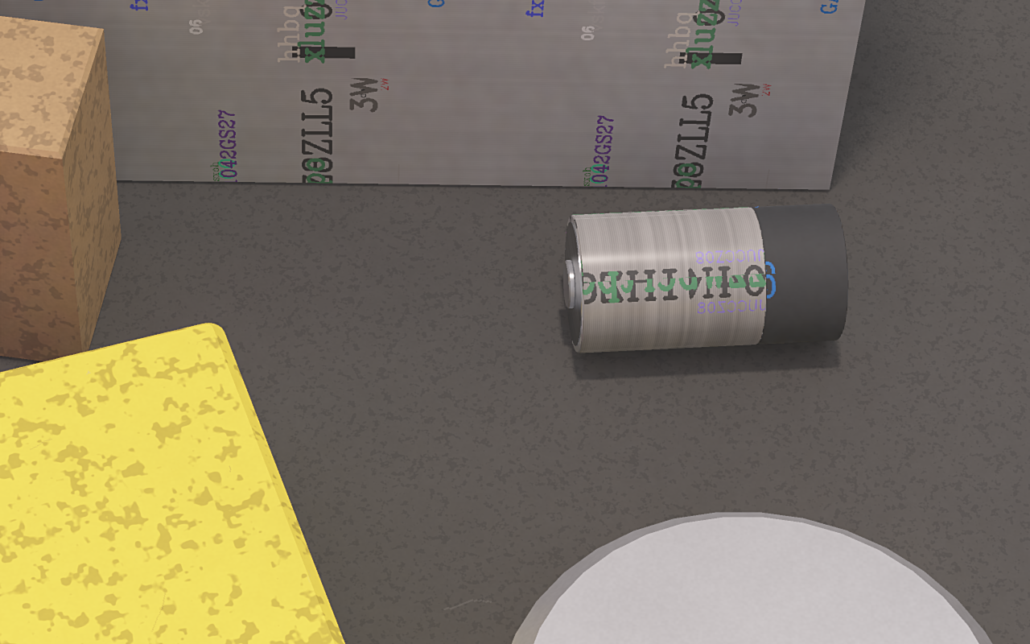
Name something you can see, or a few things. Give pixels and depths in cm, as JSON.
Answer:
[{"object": "battery", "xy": [705, 278], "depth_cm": 53.0}]

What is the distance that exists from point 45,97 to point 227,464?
7.6 cm

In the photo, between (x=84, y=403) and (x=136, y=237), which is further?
(x=136, y=237)

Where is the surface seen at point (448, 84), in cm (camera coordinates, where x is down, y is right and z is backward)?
(-4.5, -1.3, -55.1)

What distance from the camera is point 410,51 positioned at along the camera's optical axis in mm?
544

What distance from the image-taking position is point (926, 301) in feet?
1.836

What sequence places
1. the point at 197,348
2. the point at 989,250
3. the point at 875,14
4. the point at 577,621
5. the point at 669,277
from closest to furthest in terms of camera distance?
the point at 577,621 < the point at 197,348 < the point at 669,277 < the point at 989,250 < the point at 875,14

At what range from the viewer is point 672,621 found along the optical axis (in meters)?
0.465

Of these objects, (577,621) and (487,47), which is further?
(487,47)

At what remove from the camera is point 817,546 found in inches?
18.76

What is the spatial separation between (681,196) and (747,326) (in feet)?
0.158

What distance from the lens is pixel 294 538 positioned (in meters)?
0.470

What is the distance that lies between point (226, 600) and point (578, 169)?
0.144m

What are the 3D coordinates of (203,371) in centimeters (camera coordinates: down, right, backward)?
(0.8, -5.3, -49.2)

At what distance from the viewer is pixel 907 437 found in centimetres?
53.7

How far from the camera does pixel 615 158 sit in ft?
1.863

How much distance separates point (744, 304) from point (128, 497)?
12.5 centimetres

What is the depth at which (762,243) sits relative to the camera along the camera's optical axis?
1.747ft
